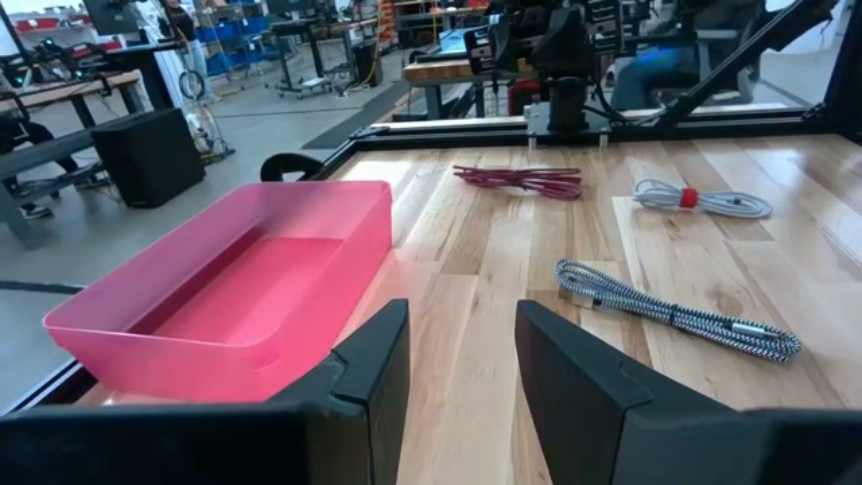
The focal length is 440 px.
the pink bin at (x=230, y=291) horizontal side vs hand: left
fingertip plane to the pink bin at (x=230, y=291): 28.2 centimetres
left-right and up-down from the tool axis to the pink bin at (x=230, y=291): left 20.8 centimetres, then down 12.8 centimetres
